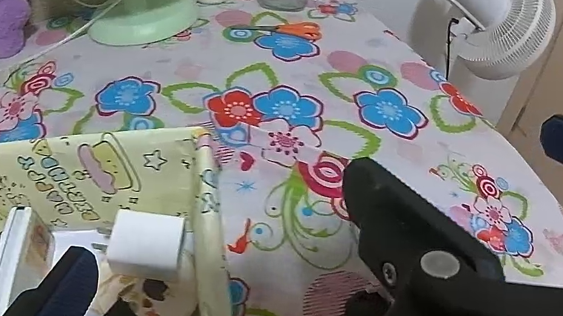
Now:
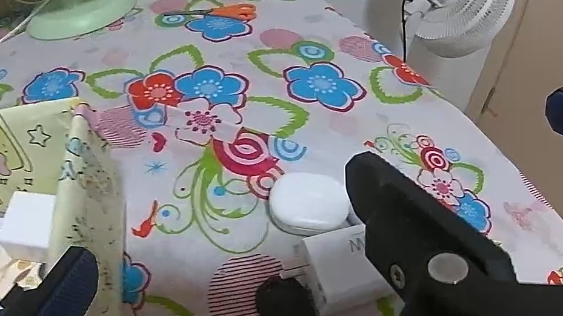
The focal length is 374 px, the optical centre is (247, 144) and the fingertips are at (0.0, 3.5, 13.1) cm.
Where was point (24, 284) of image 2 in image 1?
[127, 298]
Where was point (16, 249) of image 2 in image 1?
[130, 267]
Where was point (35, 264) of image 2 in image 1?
[139, 280]
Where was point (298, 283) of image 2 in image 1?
[381, 297]
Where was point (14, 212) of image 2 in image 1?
[127, 232]
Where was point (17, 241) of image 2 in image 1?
[136, 261]
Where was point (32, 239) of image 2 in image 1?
[155, 260]
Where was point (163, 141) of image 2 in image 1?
[251, 161]
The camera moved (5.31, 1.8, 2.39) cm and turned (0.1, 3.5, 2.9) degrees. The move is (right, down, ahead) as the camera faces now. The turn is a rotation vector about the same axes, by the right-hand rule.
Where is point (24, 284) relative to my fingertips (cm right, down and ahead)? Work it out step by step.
Match in image 1: (127, 298)
Lens distortion: too large to triangulate
Depth ≈ 18.9 cm
Right of the camera ≈ -13.8 cm
Down from the camera ≈ 8.7 cm
Offset = (right, down, depth) - fingertips = (-13.8, 8.7, 18.9) - (0.0, 3.5, 13.1) = (-13.8, 5.2, 5.8) cm
If I closed now, would that point be between the fingertips? no
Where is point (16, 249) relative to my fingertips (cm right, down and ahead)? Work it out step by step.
Match in image 1: (130, 267)
Lens distortion: too large to triangulate
Depth ≈ 19.0 cm
Right of the camera ≈ -14.1 cm
Down from the camera ≈ 6.5 cm
Offset = (right, down, depth) - fingertips = (-14.1, 6.5, 19.0) - (0.0, 3.5, 13.1) = (-14.1, 3.0, 5.9) cm
If I closed now, would that point be between the fingertips? no
